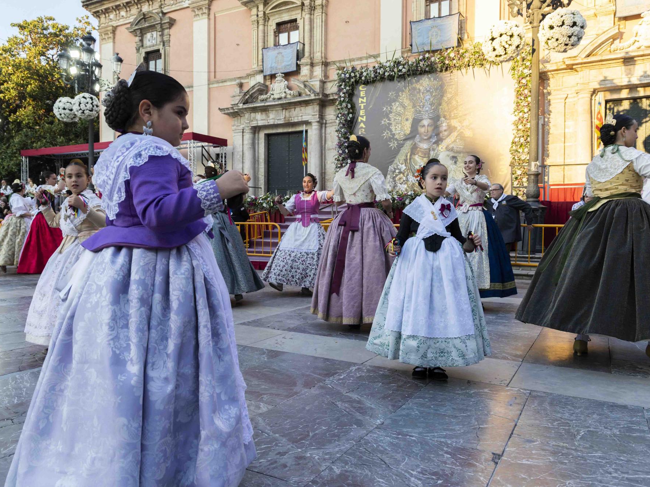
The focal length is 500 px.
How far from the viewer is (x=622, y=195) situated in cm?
382

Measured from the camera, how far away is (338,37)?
16514mm

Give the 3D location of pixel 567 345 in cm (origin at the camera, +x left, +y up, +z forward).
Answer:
(-208, -88, 429)

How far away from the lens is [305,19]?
55.3 ft

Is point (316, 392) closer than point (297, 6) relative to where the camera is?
Yes

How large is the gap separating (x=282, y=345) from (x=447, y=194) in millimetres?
2092

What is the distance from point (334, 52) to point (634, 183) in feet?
46.7

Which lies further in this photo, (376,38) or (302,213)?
(376,38)

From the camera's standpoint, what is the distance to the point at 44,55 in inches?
1037

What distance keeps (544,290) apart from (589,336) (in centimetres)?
83

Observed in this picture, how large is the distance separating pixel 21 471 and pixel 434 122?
1362 centimetres

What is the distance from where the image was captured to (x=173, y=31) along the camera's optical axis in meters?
19.6

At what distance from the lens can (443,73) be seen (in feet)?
45.0

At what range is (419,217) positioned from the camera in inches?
140

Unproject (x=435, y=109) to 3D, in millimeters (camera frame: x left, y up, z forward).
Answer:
(-3057, 3712, 13841)

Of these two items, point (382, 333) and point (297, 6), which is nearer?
point (382, 333)

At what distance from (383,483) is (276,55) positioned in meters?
17.0

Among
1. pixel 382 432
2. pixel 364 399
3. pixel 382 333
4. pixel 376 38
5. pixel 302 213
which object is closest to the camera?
pixel 382 432

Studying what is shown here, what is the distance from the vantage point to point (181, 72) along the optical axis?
19.5 m

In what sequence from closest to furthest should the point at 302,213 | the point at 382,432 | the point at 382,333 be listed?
1. the point at 382,432
2. the point at 382,333
3. the point at 302,213

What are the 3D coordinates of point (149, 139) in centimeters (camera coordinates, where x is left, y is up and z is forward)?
(58, 34, 165)

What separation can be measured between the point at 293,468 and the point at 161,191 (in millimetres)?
1315

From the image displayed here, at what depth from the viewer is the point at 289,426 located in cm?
257
